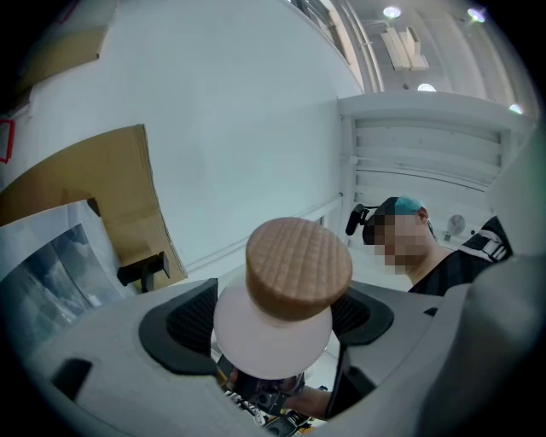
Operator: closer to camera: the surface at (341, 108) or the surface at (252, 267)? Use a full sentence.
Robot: Measured from the camera, the closer of the surface at (341, 108) and the surface at (252, 267) is the surface at (252, 267).
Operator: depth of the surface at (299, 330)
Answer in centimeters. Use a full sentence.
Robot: Relative to the camera, the surface at (299, 330) sits at a depth of 8.3 cm.
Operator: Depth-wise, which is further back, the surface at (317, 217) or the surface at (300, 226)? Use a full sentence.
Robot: Between the surface at (317, 217) and the surface at (300, 226), the more distant from the lens is the surface at (317, 217).
